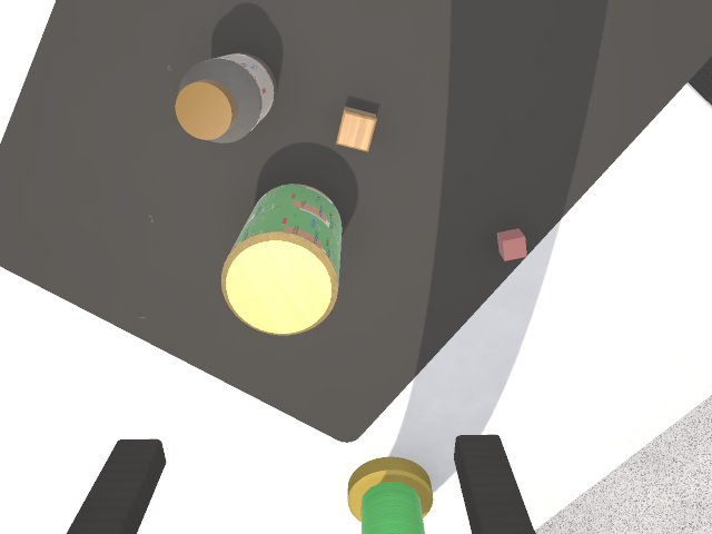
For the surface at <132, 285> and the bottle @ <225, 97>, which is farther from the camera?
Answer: The surface at <132, 285> is deeper.
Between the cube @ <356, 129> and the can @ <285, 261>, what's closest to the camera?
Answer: The can is closer to the camera.
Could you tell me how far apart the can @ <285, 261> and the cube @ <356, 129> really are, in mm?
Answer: It comes to 115 mm.
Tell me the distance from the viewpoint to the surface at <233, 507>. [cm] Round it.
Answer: Looks like 56 cm.
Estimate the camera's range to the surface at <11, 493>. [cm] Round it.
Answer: Depth: 55 cm.
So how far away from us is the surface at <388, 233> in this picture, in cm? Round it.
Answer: The surface at <388, 233> sits about 42 cm away.
